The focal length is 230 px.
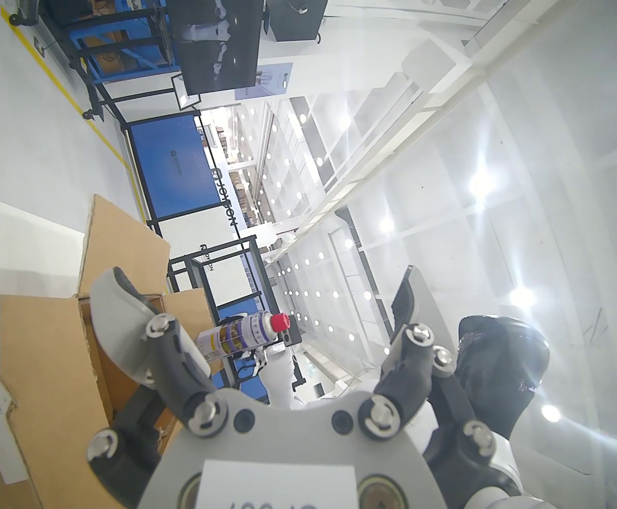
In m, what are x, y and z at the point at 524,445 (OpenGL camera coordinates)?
(3.594, -2.917, -3.175)

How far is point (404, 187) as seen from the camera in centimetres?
512.5

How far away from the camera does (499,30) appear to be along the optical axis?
10.954 feet

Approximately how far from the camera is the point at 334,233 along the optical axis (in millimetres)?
6599

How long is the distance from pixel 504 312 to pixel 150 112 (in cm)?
647.6

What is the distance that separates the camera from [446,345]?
87 millimetres

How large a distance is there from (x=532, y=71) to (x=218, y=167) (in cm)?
551.5

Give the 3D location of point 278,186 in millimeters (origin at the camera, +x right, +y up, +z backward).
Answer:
(-462, 2082, -6624)

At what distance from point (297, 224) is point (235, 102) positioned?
3.520 metres

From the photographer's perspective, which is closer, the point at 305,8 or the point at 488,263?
the point at 305,8

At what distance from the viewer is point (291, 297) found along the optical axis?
23.842ft

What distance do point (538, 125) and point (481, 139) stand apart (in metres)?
0.851

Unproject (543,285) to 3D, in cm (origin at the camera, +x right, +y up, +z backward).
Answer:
(411.2, -44.1, -354.3)

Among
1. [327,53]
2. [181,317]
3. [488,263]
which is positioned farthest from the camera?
[488,263]

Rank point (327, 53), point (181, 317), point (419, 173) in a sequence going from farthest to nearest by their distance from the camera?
1. point (419, 173)
2. point (327, 53)
3. point (181, 317)

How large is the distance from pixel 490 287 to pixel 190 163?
5.442m

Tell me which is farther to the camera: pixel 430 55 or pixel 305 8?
pixel 430 55

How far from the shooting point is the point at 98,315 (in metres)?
0.080

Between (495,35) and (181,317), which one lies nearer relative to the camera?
(181,317)

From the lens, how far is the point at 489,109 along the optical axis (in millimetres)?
3950

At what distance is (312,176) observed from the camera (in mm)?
6125

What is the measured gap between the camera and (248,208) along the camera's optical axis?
6.256 m

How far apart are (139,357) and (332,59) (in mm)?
4557
